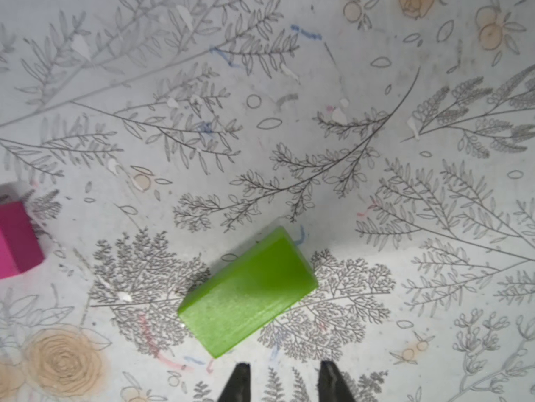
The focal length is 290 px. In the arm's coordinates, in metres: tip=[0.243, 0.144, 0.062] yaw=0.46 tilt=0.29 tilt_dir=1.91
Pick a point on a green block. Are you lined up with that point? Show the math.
Green block: at (247, 290)
Where the gripper would land: (283, 316)
Gap right in the image ≈ -0.017 m
Gap up in the image ≈ 0.013 m
Image right, in the arm's axes = (cos(yaw), sin(yaw)) = (cos(0.46), sin(0.46)) = (0.896, 0.444)
Image up, in the arm's axes = (-sin(yaw), cos(yaw)) = (-0.444, 0.896)
Move = gap right × image right + gap up × image up = -0.017 × (0.896, 0.444) + 0.013 × (-0.444, 0.896) = (-0.021, 0.004) m
Goal = tip + move = (0.243, 0.144) + (-0.021, 0.004) = (0.222, 0.148) m
Length of the move = √((-0.021)² + 0.004²) = 0.021 m
Lined up (within 0.02 m)? 0.021 ≥ 0.02, so no
